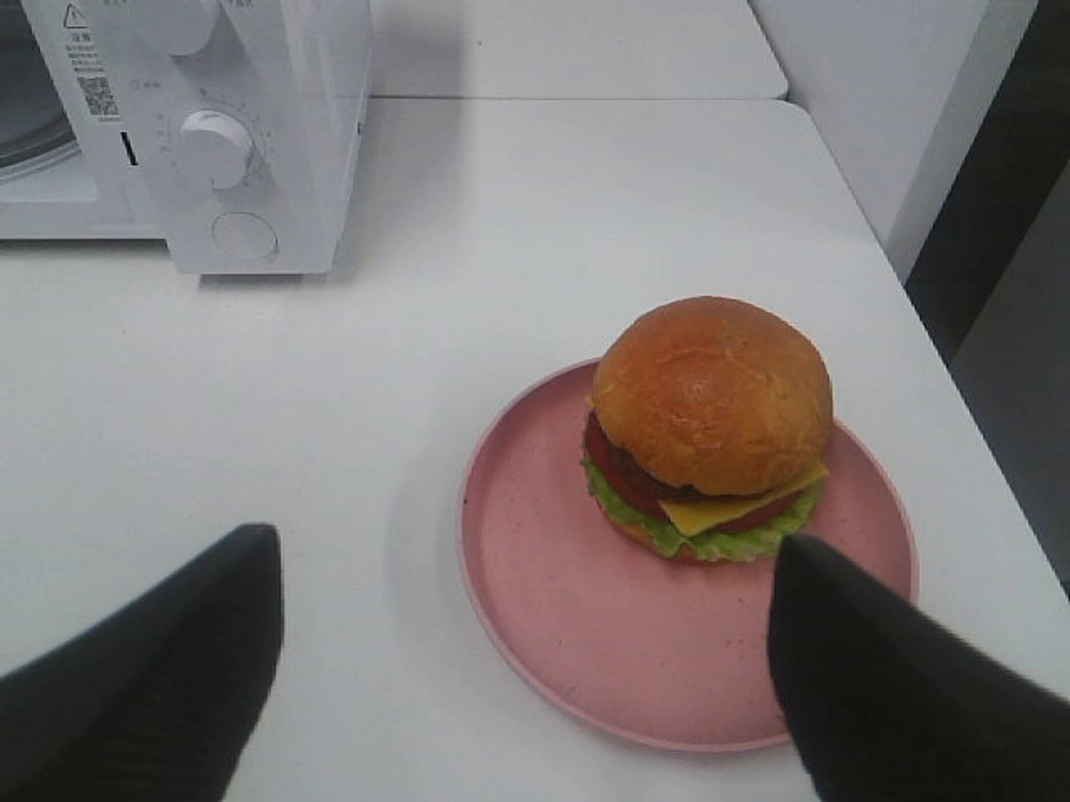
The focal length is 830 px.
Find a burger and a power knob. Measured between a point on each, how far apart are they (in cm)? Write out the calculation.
Burger: at (708, 426), depth ≈ 33.7 cm
Power knob: at (213, 149), depth ≈ 42.4 cm
Offset in the image plane ≈ 26.8 cm
Depth offset = 42.4 - 33.7 = 8.7 cm
Straight-line distance = √(offset in the image plane² + depth offset²) = √(26.8² + 8.7²) = 28.2 cm
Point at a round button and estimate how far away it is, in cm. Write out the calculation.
Location: (243, 234)
Edge pixels: (213, 236), (276, 236)
Apparent size = 276 - 213 = 63 px
True size ≈ 3.5 cm
Distance from the camera = focal length · true size / apparent size = 830 · 3.5 / 63 = 46.1 cm
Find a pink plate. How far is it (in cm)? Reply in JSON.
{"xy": [644, 644], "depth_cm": 35.6}
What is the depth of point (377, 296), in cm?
51.0
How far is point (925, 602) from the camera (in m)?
0.376
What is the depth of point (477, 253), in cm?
54.1
